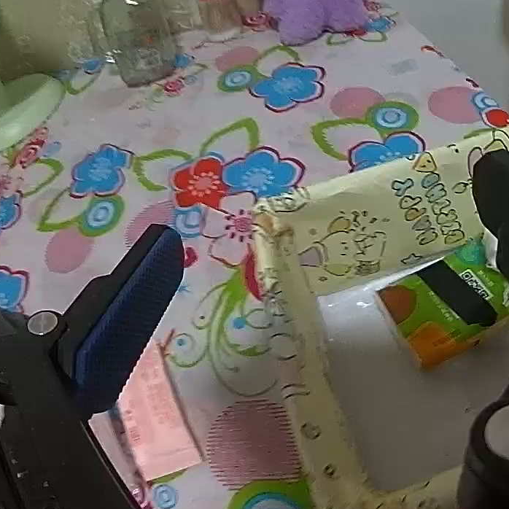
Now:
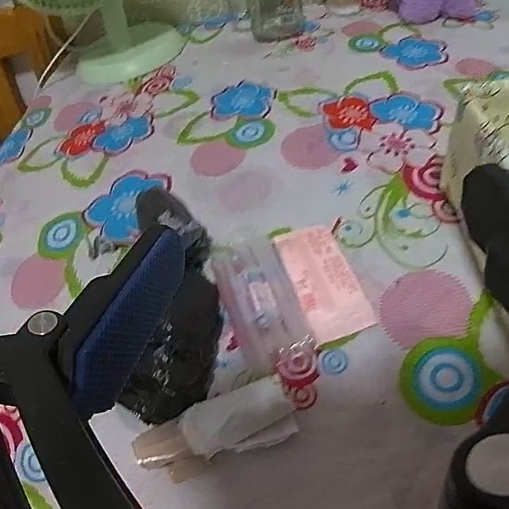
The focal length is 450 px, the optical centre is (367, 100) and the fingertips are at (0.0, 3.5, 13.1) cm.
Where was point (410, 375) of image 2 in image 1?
out of view
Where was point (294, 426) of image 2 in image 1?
out of view
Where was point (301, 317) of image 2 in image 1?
[129, 452]
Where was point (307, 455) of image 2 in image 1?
out of view
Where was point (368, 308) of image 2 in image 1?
[192, 446]
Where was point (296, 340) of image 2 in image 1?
[125, 475]
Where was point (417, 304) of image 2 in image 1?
[245, 440]
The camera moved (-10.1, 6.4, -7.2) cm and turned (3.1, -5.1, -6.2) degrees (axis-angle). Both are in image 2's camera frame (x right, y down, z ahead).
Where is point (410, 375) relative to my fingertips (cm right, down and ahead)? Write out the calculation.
Same point in image 1: out of view, so can't triangulate
Depth ≈ 21.4 cm
Right of the camera ≈ 2.4 cm
Down from the camera ≈ 15.1 cm
Offset = (right, down, depth) - fingertips = (2.4, 15.1, 21.4) - (0.0, 3.5, 13.1) = (2.4, 11.6, 8.3) cm
Would the fingertips close on that exact spot? no
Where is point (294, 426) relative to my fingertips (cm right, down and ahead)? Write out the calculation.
Same point in image 1: out of view, so can't triangulate
Depth ≈ 18.2 cm
Right of the camera ≈ -3.7 cm
Down from the camera ≈ 16.5 cm
Offset = (right, down, depth) - fingertips = (-3.7, 16.5, 18.2) - (0.0, 3.5, 13.1) = (-3.7, 13.0, 5.1) cm
Would the fingertips close on that exact spot? no
